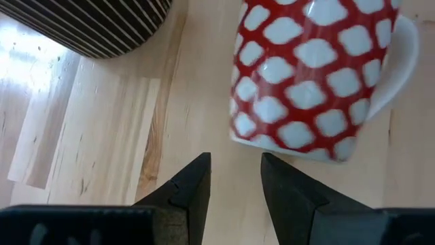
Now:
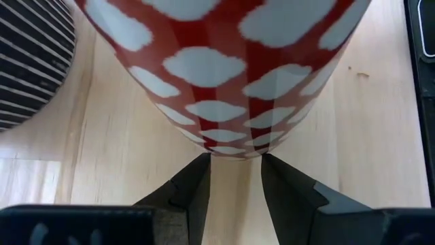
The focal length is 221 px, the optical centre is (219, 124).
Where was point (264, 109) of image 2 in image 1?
moved
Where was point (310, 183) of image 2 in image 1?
on the gripper
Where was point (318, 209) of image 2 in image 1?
on the gripper
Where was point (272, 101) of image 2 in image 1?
moved
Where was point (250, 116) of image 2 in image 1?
moved
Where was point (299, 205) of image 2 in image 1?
on the gripper
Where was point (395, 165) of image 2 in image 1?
out of view
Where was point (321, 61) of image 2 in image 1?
moved
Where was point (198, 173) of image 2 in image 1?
on the gripper
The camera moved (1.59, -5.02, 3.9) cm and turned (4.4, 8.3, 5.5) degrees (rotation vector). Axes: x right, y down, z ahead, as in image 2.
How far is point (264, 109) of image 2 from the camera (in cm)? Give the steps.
Match in image 1: it moved, so can't triangulate
Depth ≈ 6.0 cm
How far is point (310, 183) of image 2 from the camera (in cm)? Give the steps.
Match in image 1: it moves with the camera, so can't triangulate
Depth ≈ 7.2 cm
